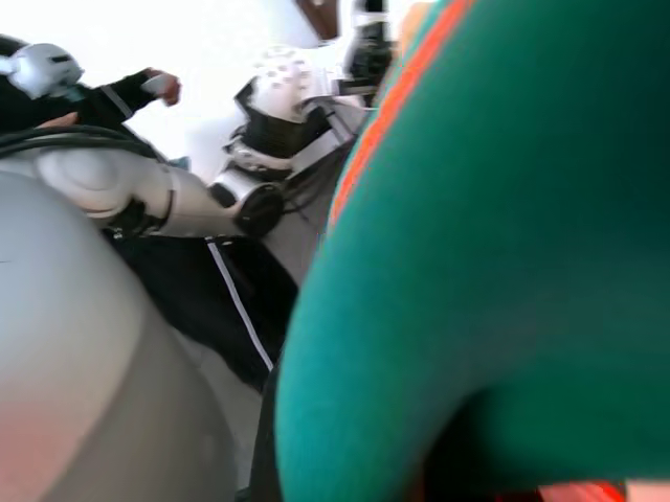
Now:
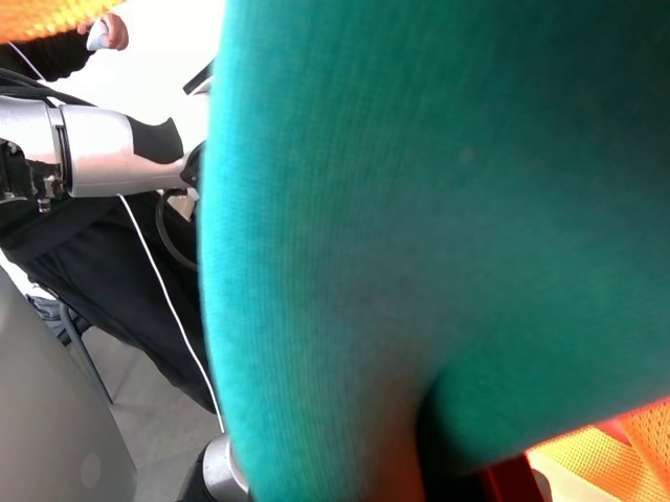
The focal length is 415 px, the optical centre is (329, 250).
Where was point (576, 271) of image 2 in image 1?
out of view
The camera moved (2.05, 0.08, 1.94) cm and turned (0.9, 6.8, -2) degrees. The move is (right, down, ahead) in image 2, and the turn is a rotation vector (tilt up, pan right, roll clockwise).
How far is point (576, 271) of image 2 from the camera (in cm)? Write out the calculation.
In image 1: out of view, so can't triangulate
Estimated depth ≈ 5.7 cm
